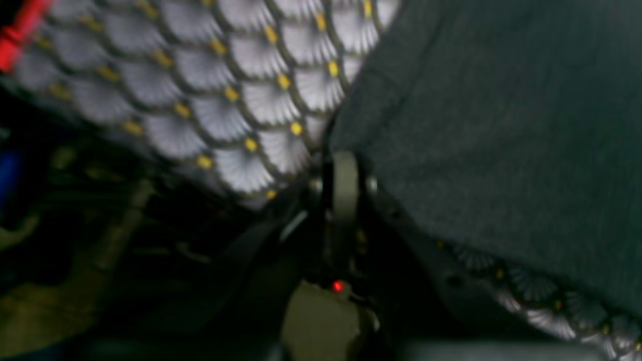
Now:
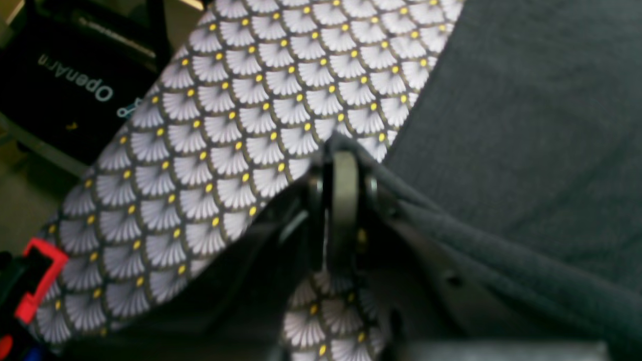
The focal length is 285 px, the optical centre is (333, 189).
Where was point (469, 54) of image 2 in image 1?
out of view
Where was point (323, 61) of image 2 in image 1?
out of view
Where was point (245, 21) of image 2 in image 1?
out of view
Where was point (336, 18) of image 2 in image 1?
out of view
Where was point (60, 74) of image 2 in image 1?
out of view
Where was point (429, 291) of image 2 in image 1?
on the gripper
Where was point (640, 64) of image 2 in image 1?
out of view
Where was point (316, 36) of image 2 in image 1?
out of view
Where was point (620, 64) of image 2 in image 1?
out of view
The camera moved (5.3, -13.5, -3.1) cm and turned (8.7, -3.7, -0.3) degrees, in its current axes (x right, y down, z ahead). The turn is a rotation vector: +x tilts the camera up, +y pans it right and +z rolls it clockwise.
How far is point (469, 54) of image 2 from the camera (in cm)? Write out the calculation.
In image 1: out of view, so can't triangulate
Estimated depth ≈ 24.9 cm
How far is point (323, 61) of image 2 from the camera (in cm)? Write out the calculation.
In image 1: out of view, so can't triangulate
Estimated depth ≈ 24.7 cm
